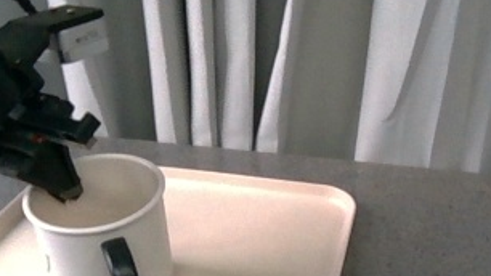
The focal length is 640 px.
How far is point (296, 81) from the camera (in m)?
0.640
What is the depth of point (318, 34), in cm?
61.4
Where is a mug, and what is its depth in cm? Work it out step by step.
Position in the image: (105, 246)
Edge pixels: (50, 269), (165, 218)
Apparent span = sqrt((165 - 50)**2 + (269 - 218)**2) = 126 px
Real span ~ 8.5 cm
Distance = focal length * real span / apparent span = 640 * 8.5 / 126 = 43.2 cm
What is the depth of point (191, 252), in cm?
53.3
